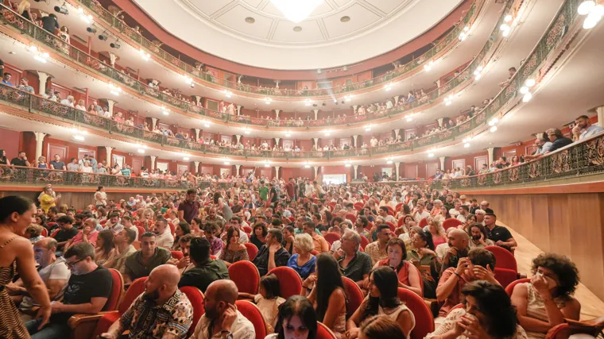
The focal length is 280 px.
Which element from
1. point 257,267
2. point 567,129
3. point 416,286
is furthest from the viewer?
point 567,129

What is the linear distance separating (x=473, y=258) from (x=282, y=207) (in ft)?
21.2

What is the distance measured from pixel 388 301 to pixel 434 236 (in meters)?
3.08

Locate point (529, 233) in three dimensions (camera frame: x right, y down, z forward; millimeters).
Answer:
(5566, 1554, 6883)

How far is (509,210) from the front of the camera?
8.52 meters

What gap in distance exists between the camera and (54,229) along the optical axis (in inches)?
241

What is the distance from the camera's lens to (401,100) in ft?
78.6

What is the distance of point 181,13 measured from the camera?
872 inches

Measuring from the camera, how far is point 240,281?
10.8 ft

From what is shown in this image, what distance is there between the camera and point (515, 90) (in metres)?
10.2

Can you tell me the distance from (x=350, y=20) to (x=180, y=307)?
90.4 ft

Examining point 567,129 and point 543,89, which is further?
point 567,129

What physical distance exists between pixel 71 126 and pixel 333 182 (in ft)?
65.8

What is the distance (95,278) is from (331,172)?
83.9ft

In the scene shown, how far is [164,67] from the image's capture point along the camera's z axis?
19.3 meters

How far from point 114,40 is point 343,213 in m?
16.9

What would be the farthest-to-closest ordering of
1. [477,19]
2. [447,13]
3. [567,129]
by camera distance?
[447,13]
[477,19]
[567,129]

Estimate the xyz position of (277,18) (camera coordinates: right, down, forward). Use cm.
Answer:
(-216, -1344, 2506)

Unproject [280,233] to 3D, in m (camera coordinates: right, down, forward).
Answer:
(-0.29, 0.90, 3.94)

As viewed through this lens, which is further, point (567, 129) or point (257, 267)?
point (567, 129)

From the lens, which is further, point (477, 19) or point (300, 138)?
point (300, 138)

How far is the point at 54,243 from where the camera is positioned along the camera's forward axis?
323 centimetres

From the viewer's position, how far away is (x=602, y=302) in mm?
3783
